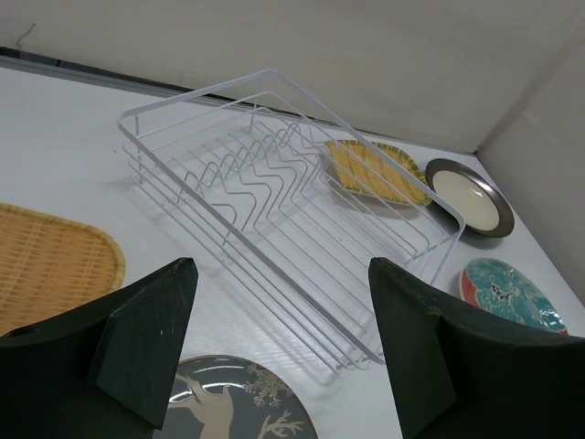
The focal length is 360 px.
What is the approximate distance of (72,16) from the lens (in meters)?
0.532

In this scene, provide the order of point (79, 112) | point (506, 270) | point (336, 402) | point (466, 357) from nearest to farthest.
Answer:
1. point (466, 357)
2. point (336, 402)
3. point (79, 112)
4. point (506, 270)

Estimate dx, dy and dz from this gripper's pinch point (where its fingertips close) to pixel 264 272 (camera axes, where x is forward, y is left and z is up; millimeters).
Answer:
(337, 36, -48)

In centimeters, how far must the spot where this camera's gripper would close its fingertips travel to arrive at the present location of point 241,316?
30.6

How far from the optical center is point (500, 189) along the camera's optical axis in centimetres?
96.0

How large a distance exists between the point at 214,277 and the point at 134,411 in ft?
1.197

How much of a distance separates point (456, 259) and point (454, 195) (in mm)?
200

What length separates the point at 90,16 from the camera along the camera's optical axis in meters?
0.537

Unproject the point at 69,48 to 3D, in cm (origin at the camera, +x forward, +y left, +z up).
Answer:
(56.6, 36.1, 28.1)

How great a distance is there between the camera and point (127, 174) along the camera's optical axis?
0.498 meters

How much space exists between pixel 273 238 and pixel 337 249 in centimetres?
10.6

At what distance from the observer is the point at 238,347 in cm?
40.9

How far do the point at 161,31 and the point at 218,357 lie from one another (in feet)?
1.687

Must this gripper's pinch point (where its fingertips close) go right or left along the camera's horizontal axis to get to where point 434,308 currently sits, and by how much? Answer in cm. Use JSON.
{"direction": "right", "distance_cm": 4.0}

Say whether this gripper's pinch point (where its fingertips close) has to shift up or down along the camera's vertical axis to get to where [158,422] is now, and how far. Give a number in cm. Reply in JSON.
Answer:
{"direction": "down", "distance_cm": 4.5}

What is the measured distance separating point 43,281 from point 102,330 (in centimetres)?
35.8

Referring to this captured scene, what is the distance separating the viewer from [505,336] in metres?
0.066

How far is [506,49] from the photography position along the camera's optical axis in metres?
0.766

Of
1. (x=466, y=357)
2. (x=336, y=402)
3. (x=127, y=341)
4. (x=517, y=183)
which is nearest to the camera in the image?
(x=466, y=357)

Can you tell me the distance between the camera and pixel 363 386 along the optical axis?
0.437 m

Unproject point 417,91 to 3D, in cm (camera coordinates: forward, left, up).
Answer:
(79.9, -27.4, 30.0)

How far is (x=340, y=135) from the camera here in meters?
0.779

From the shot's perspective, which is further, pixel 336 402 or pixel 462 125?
pixel 462 125

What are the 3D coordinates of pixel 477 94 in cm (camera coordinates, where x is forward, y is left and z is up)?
(85.1, -43.8, 31.2)

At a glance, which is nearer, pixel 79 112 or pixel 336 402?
pixel 336 402

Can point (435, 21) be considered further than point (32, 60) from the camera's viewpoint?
Yes

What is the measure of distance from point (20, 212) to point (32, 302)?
106mm
